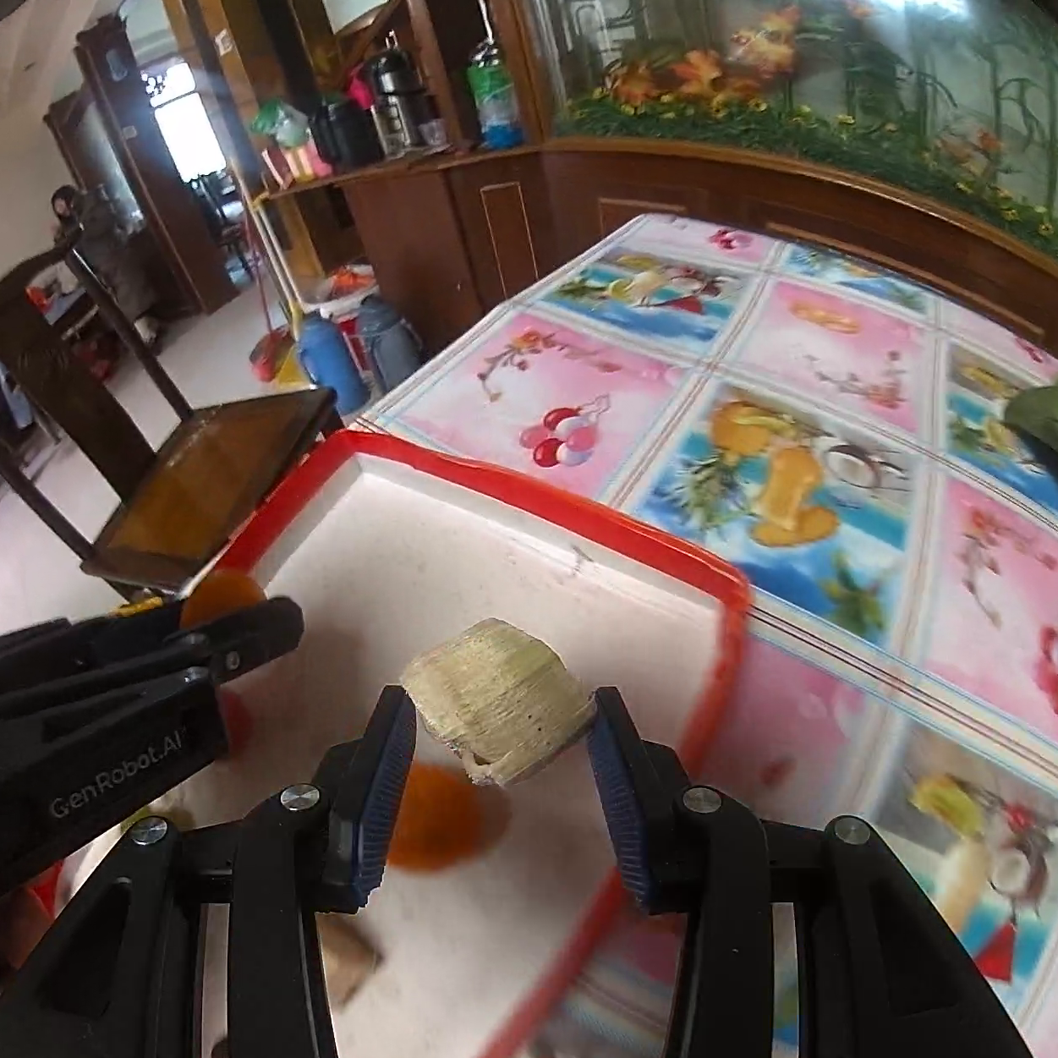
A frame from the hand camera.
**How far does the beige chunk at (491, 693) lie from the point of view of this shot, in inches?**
3.7 inches.

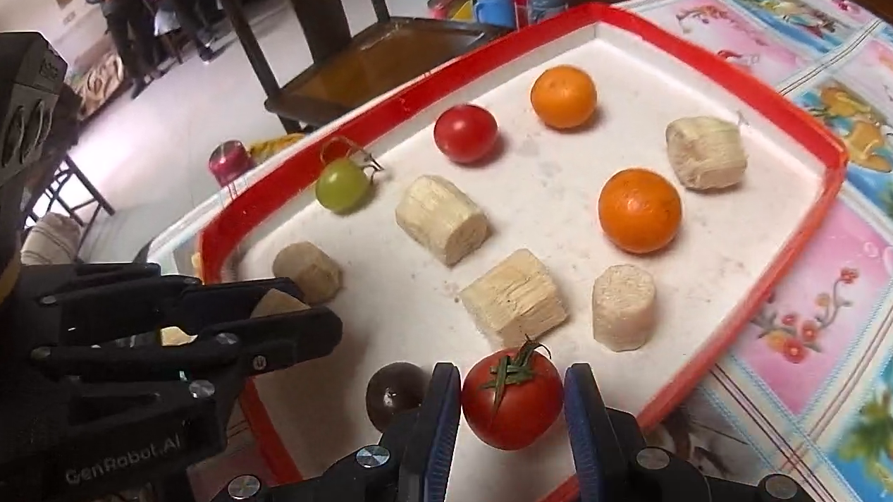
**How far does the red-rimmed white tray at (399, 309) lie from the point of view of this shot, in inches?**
7.0 inches.

